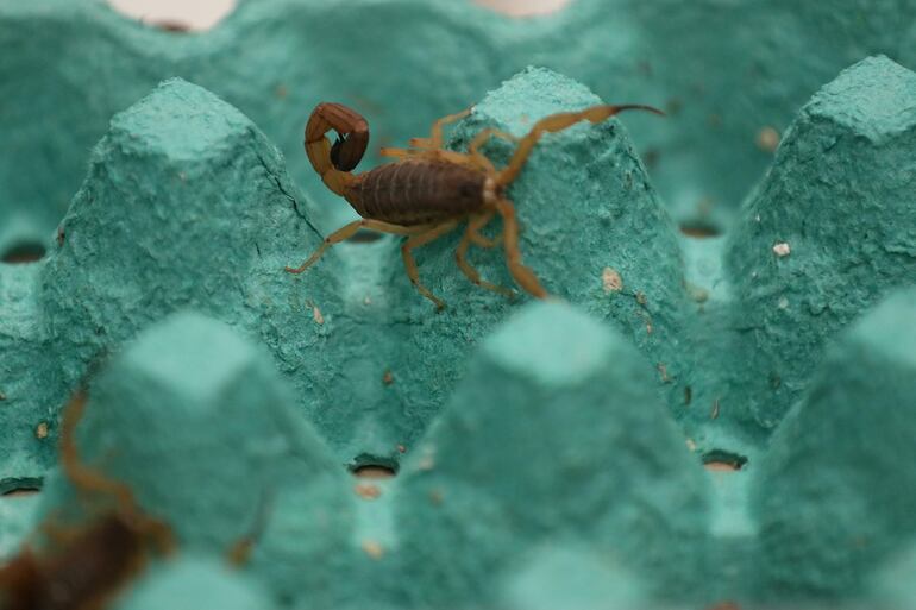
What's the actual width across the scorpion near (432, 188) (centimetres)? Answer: 2.2 cm.
